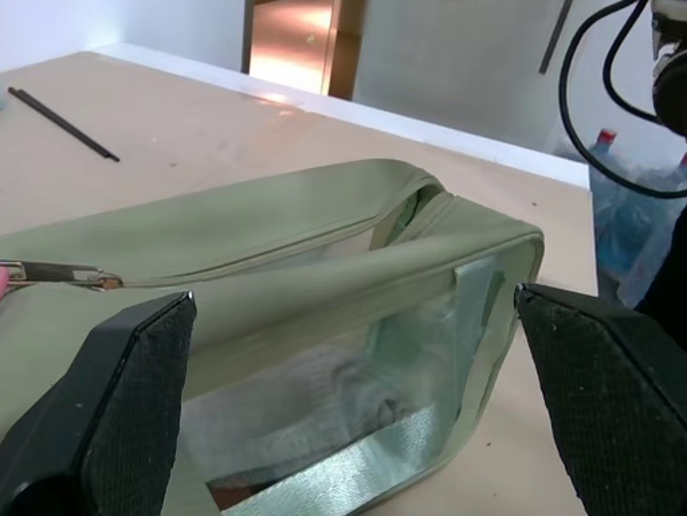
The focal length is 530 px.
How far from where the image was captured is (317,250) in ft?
0.745

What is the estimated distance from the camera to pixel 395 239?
24.4cm

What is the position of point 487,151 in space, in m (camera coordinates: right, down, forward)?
(0.192, -0.142, 0.722)

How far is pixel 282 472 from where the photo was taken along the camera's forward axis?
24.9 cm

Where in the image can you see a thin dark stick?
(62, 122)

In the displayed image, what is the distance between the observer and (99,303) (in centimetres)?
16.0

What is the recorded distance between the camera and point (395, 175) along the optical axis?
0.845ft

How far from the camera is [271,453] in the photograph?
0.252 m

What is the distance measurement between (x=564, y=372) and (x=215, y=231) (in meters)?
0.153

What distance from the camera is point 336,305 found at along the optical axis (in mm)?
178

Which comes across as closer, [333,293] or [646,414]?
[646,414]

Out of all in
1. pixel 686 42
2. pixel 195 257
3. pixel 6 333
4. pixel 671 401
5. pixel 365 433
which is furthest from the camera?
pixel 686 42

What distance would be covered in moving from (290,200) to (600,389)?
0.172 metres

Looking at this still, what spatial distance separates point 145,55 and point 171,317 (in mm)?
846

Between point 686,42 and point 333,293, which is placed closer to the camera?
point 333,293

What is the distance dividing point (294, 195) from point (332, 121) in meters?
0.503

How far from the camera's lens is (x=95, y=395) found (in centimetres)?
6.3

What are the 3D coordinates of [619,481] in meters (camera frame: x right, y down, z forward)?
(0.037, 0.030, 0.071)
